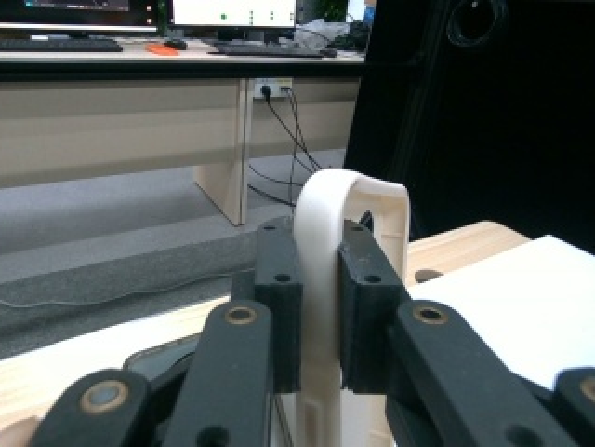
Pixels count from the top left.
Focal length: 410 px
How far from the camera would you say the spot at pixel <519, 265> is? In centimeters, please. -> 56.3 cm.
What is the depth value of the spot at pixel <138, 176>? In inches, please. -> 88.4 in.
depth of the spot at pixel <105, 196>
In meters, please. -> 2.020 m.
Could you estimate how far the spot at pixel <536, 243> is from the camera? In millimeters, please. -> 621 mm.
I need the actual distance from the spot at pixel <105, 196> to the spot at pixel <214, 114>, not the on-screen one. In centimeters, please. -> 85.6 cm.
